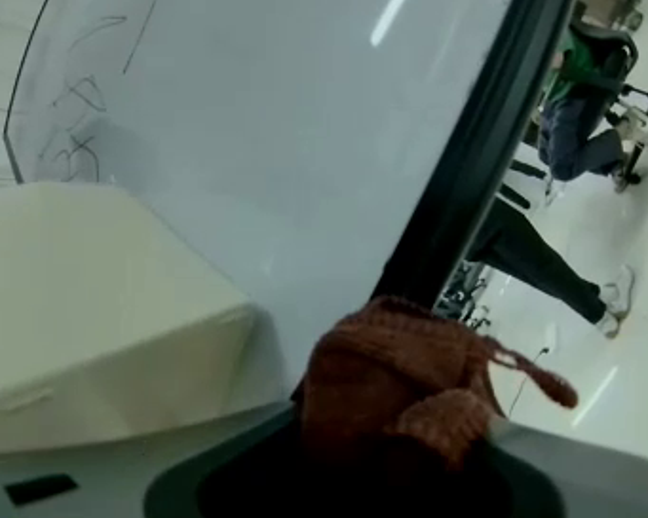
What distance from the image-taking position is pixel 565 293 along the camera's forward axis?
3.106ft

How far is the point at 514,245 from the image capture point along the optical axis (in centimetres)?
96.1

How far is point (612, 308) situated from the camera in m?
0.906

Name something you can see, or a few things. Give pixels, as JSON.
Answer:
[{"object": "cloth", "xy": [415, 382]}]

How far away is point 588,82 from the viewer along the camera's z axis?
2.692ft

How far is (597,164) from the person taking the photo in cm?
93.5

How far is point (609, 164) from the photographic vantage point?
949 millimetres

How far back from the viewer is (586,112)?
34.87 inches
